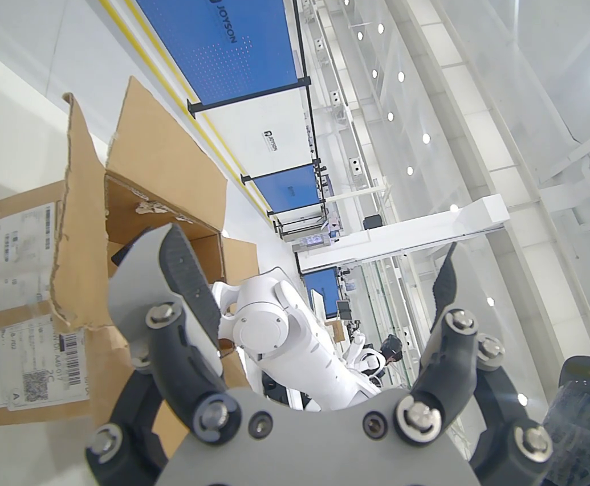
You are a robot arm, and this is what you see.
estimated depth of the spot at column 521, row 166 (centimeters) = 422.5
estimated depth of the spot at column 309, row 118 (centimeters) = 281.5
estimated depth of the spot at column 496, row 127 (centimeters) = 445.9
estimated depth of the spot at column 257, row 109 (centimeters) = 265.1
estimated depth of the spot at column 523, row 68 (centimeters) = 378.9
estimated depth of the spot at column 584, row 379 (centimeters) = 38.3
